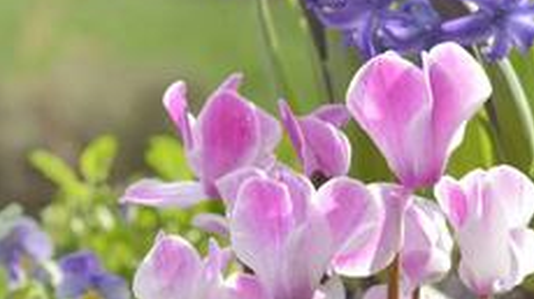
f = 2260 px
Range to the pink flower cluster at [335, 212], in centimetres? 60.3 cm
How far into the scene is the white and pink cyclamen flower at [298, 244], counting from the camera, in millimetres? 594 mm
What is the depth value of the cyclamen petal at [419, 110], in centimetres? 61.0 cm
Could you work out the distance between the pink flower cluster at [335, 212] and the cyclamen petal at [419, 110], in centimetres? 3.7 cm
